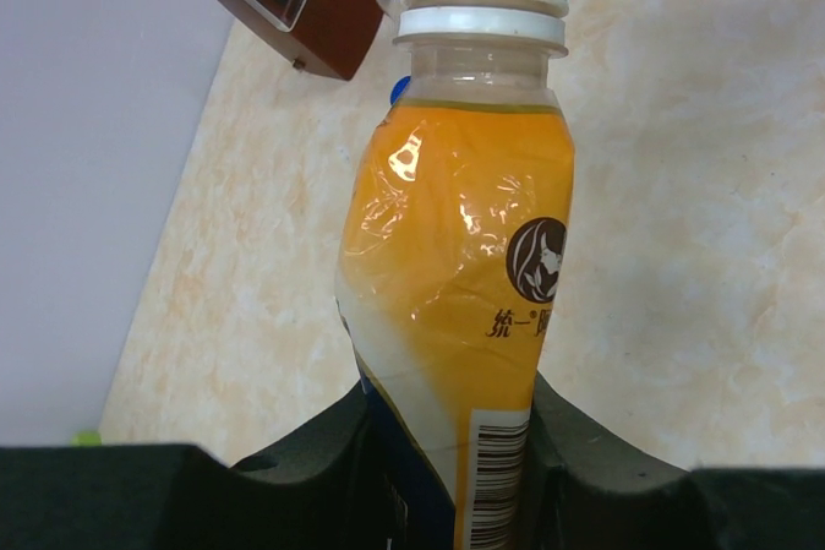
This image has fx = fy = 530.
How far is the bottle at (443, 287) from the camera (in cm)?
8.8
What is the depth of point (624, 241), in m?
0.292
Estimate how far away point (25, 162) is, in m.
0.529
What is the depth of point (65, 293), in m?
0.584
